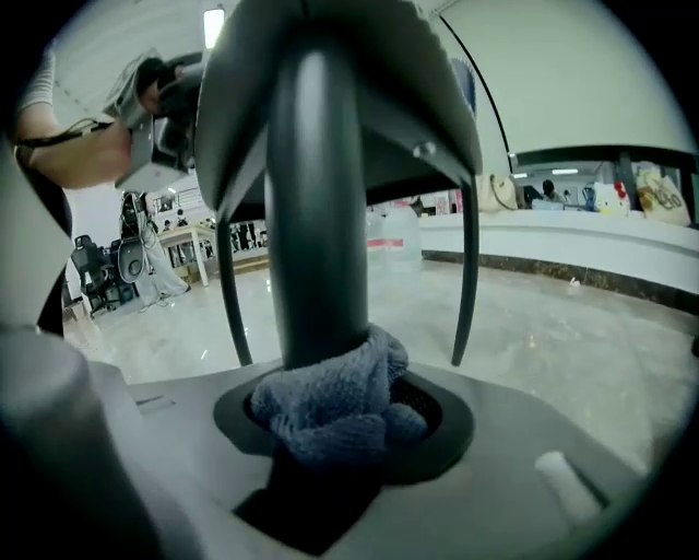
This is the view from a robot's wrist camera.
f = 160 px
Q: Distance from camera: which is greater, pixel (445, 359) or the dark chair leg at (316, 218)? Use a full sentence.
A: Out of pixel (445, 359) and the dark chair leg at (316, 218), the one further from the camera is pixel (445, 359).
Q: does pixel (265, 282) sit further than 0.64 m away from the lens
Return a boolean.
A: True
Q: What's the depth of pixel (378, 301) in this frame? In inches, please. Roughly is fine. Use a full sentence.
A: From the lens, pixel (378, 301) is about 29 in away.
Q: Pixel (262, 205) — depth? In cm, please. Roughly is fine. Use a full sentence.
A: From the lens, pixel (262, 205) is about 29 cm away.
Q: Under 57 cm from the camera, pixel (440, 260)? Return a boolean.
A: False
